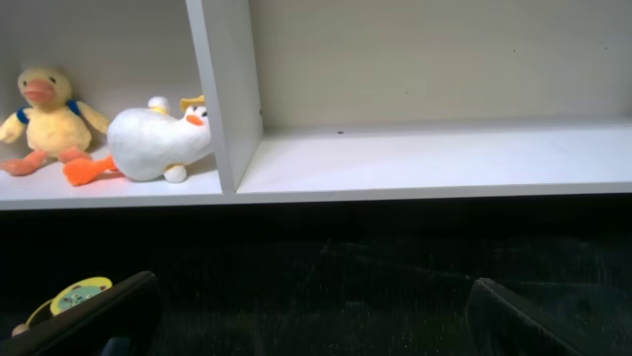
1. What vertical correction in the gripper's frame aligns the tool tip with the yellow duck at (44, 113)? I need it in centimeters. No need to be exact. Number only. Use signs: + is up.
-4
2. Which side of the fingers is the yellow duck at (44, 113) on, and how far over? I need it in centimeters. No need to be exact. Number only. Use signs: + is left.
33
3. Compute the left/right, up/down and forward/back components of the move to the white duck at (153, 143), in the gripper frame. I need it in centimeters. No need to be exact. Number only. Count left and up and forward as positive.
(17, -5, 23)
